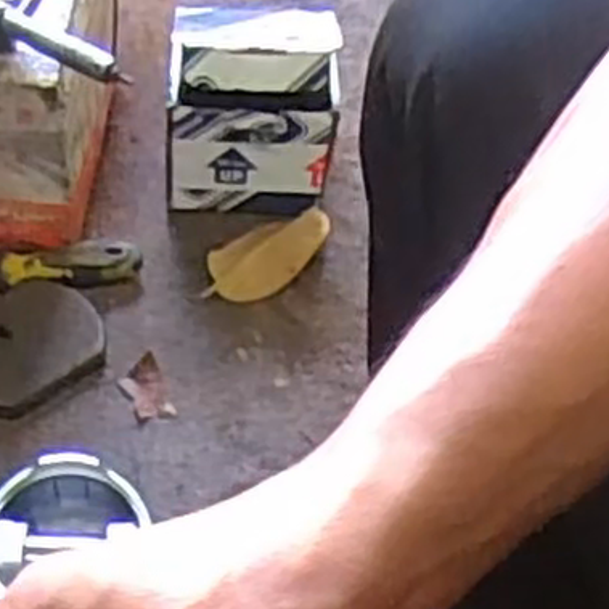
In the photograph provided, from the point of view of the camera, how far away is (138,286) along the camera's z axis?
2.833ft

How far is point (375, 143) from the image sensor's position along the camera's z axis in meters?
0.427

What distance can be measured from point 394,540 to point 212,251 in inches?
24.80

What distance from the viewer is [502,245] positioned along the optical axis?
0.323 meters

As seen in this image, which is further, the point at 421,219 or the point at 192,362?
the point at 192,362

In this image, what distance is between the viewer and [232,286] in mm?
871

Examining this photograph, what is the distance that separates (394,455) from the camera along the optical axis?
274 mm

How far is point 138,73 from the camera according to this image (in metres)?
1.027

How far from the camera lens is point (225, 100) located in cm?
83.9

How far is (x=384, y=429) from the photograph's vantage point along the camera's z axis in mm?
279

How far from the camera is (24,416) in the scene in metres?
0.787

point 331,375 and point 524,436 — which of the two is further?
point 331,375

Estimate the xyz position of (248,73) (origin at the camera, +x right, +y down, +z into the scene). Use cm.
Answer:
(-4.1, -16.2, 83.2)

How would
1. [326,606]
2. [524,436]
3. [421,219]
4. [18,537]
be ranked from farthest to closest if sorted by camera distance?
[18,537] > [421,219] > [524,436] > [326,606]

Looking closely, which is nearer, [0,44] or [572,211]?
[572,211]

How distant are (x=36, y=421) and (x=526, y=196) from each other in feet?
1.726

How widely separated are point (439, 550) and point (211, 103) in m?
0.609

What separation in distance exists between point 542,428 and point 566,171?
0.260 ft

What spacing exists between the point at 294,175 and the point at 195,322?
138 millimetres

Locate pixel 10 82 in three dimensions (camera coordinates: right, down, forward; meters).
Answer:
(-0.192, -0.145, 0.752)

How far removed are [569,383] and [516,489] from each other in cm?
3.0

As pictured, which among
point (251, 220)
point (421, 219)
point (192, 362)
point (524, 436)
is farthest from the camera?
point (251, 220)

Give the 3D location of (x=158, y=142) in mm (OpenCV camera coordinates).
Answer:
(-120, -133, 957)
